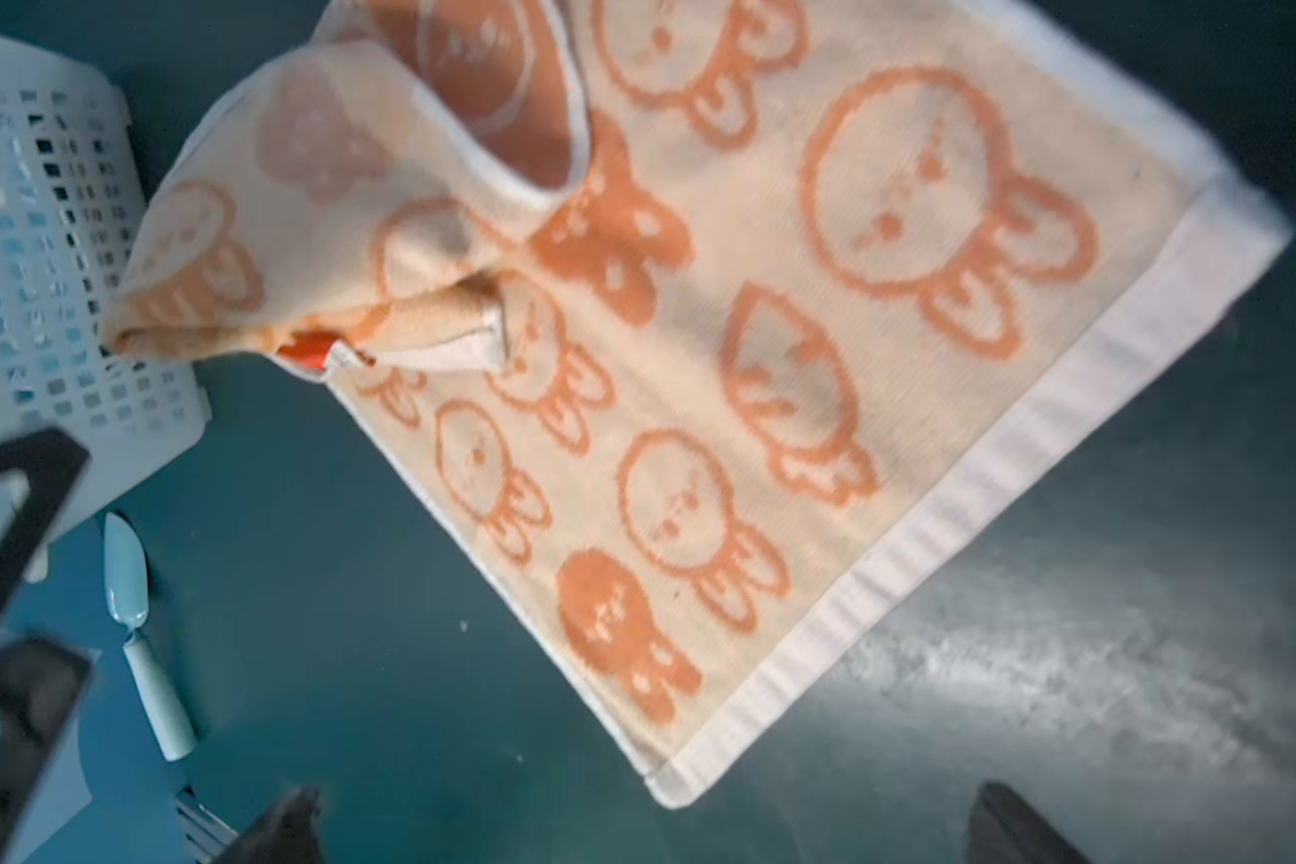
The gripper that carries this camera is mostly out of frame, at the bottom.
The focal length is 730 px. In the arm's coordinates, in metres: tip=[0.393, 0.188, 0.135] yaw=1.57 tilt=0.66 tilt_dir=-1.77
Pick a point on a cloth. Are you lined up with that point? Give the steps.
Cloth: pixel (710, 229)
Spot straight below the gripper: (909, 490)
Gap right in the picture ≈ -0.059 m
Gap up in the picture ≈ 0.058 m
Picture right, in the arm's axes = (cos(yaw), sin(yaw)) = (cos(1.57), sin(1.57)) = (0.001, 1.000)
Picture up, in the arm's axes = (-sin(yaw), cos(yaw)) = (-1.000, 0.001)
Move = gap right × picture right + gap up × picture up = -0.059 × (0.001, 1.000) + 0.058 × (-1.000, 0.001) = (-0.058, -0.059) m
Goal = tip + move = (0.393, 0.188) + (-0.058, -0.059) = (0.335, 0.129) m
Distance to move = √((-0.058)² + (-0.059)²) = 0.083 m
Lined up (within 0.02 m)? 0.083 ≥ 0.02, so no
